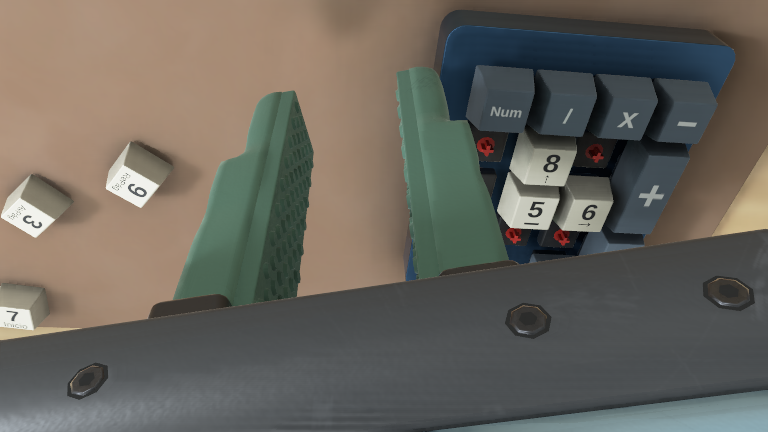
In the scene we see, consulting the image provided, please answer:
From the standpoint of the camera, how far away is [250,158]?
0.120 metres

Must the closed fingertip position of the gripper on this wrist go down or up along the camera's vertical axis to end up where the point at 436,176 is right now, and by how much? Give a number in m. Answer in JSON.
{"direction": "down", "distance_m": 0.020}

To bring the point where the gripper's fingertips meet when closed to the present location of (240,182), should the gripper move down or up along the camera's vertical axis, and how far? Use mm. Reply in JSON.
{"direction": "down", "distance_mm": 21}

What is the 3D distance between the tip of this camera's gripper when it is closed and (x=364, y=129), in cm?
5.7

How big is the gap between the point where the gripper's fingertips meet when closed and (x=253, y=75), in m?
0.059

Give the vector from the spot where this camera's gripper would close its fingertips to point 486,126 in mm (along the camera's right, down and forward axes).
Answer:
(39, 0, 21)

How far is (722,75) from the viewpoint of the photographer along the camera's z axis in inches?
7.17

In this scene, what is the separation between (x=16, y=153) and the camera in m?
0.207

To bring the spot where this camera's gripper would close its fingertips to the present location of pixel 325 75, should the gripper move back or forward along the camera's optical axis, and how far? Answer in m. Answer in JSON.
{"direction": "forward", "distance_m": 0.043}

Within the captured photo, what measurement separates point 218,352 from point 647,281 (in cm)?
4.9

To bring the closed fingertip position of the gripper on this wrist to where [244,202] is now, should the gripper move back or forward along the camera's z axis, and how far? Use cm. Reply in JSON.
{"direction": "back", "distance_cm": 4.2}

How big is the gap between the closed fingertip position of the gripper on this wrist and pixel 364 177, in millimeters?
72

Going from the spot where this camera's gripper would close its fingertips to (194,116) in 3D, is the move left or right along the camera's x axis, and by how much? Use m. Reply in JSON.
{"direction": "left", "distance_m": 0.060}

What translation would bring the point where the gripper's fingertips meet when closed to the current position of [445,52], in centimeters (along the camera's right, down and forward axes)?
(2.7, -2.3, 2.3)

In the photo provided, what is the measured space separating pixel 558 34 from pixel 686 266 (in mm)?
126

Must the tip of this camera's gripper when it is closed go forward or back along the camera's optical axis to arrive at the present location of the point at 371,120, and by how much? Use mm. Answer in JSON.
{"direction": "forward", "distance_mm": 55}

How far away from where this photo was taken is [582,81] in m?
0.170

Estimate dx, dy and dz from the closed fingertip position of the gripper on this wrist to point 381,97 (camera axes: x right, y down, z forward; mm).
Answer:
(7, -15, 49)

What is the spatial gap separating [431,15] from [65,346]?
0.488 feet

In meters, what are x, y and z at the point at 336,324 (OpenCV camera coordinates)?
(-0.005, 0.012, 0.065)
